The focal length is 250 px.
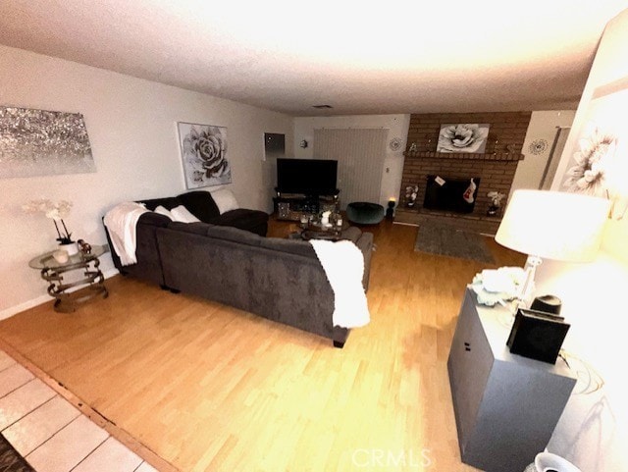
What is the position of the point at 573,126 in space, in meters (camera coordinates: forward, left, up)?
(1.59, -1.68, 0.71)

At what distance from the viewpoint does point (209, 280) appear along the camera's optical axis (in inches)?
90.6

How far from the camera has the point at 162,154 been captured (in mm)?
3238

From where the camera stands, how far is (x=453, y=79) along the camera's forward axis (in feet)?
8.32

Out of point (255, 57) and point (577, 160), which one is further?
point (255, 57)

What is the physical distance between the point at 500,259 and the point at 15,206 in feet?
18.5

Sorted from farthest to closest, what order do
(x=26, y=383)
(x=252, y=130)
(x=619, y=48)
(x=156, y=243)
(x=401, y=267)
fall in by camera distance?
(x=252, y=130) → (x=401, y=267) → (x=156, y=243) → (x=26, y=383) → (x=619, y=48)

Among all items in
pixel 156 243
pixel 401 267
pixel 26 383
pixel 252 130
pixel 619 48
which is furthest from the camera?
pixel 252 130

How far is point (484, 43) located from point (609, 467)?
227 cm

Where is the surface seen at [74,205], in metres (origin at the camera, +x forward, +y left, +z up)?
(2.47, 2.40, 0.30)

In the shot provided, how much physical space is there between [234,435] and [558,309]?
177 cm

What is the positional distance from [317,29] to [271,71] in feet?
3.32

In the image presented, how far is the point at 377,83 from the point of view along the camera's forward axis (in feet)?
9.00

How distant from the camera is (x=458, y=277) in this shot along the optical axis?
3154 mm

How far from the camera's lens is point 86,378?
65.2 inches

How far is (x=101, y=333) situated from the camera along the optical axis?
205 cm

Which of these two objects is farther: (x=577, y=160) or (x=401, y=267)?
(x=401, y=267)

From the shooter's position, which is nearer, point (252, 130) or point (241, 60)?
point (241, 60)

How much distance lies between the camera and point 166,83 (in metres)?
3.08

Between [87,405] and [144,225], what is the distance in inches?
59.4

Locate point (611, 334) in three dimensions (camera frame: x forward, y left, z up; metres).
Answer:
(1.00, -1.21, -0.40)

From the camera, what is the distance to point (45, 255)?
227 centimetres

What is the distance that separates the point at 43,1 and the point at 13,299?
7.95ft
